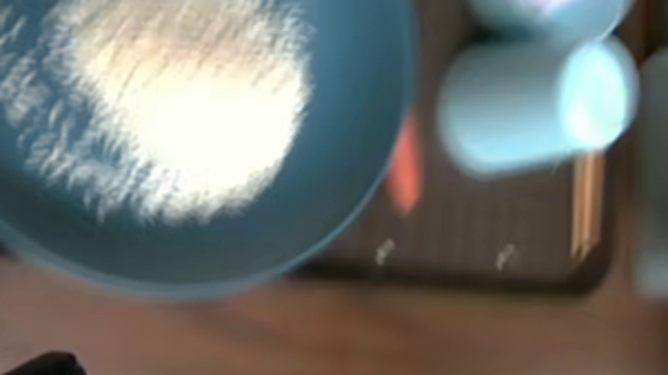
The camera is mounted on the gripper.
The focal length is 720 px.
[request] How far from the surface at [302, 327] is the surface at [369, 305]?
[reply] I get 3.9 cm.
[request] What's the as-the-crow-flies distance from the surface at [624, 76] to the surface at [609, 54]?
[reply] The distance is about 1.6 cm.
[request] Out of the surface at [302, 327] and the surface at [586, 356], which one is the farther away?
[reply] The surface at [586, 356] is deeper.
[request] Tell me the distance from the viewpoint to the surface at [369, 305].
[reply] Around 37.7 cm.
[request] Along the viewing direction, how far away is the surface at [609, 54]?
[reply] The depth is 34.8 cm.
[request] what depth is the surface at [624, 76] at
[reply] Roughly 35.4 cm.
